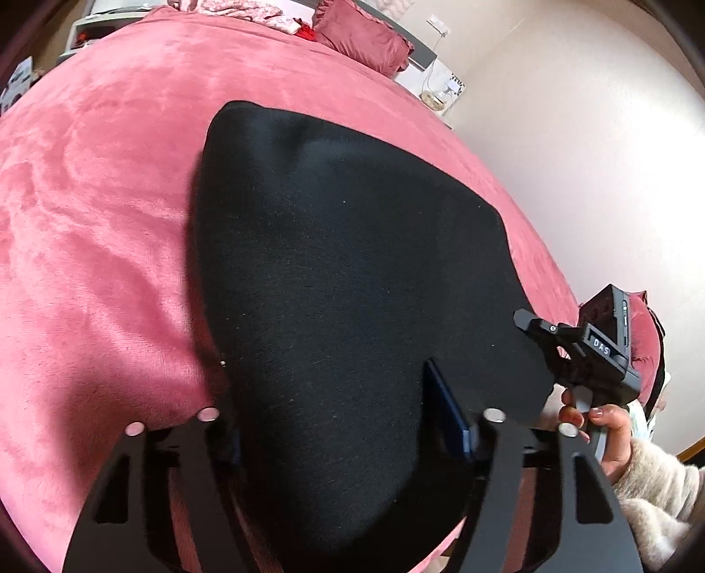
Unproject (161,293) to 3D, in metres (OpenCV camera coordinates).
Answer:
(-0.088, 0.000, 0.103)

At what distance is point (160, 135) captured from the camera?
5.52 inches

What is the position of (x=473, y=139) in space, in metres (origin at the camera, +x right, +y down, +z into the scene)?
(1.003, -1.277, 1.839)

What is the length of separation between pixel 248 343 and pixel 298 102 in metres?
0.336

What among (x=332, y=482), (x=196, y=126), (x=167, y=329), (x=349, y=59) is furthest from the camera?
(x=349, y=59)

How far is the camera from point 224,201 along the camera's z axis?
0.106m

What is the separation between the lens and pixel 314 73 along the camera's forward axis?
0.430 metres

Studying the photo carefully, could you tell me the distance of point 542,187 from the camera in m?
1.486

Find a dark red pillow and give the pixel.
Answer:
(361,39)

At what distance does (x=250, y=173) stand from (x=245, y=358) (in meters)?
0.084

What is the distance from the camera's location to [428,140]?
1.915 feet

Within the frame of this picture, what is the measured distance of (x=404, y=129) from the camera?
504mm

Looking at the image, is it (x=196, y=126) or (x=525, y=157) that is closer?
(x=196, y=126)

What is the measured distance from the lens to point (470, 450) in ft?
0.206

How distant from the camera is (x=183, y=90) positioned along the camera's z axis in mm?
178

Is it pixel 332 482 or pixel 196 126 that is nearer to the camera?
pixel 332 482

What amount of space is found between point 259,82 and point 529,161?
2.018m

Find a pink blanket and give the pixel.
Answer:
[110, 211]

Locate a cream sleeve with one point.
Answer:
(656, 489)

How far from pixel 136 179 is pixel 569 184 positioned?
2.128 m
